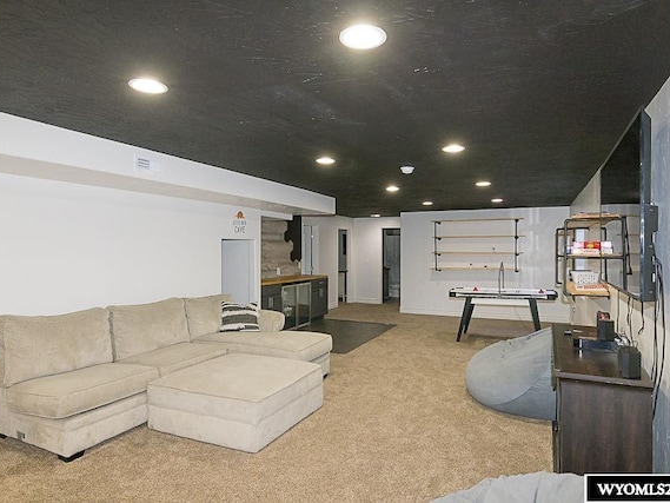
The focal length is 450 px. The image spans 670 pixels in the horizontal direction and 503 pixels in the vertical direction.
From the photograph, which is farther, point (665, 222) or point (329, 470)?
point (329, 470)

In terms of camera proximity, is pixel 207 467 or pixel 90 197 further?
pixel 90 197

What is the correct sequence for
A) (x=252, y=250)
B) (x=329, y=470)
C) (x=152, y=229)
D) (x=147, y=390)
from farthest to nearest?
(x=252, y=250) > (x=152, y=229) > (x=147, y=390) > (x=329, y=470)

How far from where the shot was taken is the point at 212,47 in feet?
5.82

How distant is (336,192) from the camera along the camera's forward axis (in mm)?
6180

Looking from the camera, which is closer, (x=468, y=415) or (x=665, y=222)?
(x=665, y=222)

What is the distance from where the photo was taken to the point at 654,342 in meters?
2.42

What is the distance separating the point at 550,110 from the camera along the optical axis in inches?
101

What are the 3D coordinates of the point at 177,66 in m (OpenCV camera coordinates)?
(-0.69, -0.81, 1.97)

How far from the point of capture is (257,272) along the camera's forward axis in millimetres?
6181

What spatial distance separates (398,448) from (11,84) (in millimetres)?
3081

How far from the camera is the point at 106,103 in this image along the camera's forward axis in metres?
2.49

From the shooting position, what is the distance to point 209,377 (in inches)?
133

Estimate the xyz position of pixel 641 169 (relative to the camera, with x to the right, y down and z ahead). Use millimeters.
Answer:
(1375, -370, 2003)

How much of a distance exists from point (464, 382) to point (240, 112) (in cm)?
346

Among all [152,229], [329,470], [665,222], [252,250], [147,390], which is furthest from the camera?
[252,250]

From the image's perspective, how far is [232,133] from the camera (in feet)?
10.2

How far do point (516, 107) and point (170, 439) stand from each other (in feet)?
10.3

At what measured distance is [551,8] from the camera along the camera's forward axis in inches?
57.8

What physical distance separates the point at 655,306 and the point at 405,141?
6.11 ft

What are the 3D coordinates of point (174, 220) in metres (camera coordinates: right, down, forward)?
(-1.72, -0.33, 4.86)

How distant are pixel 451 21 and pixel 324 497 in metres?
2.39

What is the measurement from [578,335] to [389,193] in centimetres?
368
